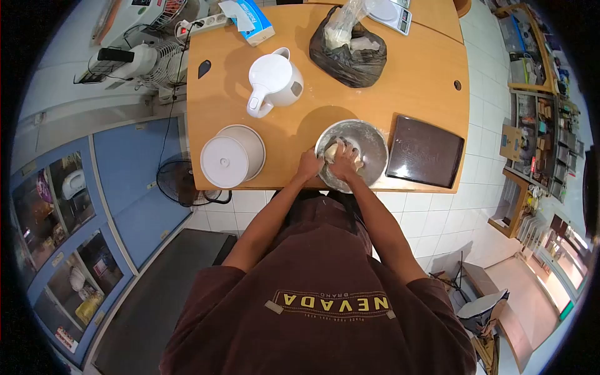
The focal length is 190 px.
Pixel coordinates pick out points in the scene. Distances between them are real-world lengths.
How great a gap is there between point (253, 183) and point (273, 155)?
128 mm

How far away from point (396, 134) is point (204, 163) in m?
0.666

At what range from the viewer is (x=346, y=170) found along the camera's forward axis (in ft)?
1.845

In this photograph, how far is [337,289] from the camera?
10.06 inches

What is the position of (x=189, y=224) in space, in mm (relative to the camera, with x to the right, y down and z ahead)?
(-1018, 264, 1482)

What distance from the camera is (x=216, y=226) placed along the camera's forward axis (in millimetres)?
1703

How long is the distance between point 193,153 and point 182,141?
0.864 meters

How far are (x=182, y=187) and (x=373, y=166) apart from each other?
123.3 cm

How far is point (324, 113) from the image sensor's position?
2.010ft

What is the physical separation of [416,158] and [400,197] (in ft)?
3.000

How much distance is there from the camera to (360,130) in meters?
0.612

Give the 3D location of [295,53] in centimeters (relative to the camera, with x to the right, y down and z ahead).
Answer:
(-3.0, -47.7, 52.3)

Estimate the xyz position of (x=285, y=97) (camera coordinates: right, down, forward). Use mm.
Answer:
(-56, -294, 531)

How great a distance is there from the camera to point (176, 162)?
1079 mm

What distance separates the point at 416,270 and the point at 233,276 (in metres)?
0.324

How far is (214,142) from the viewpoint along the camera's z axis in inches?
20.99

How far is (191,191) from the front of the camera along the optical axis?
1229 mm

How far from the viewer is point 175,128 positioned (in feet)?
4.041
